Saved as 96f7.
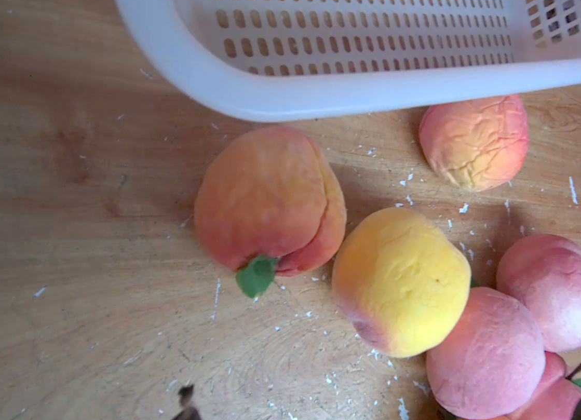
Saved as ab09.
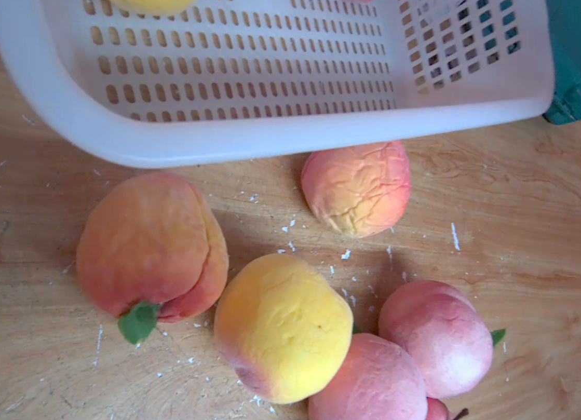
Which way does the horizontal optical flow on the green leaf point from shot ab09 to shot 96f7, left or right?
Right.
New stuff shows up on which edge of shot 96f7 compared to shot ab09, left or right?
Left.
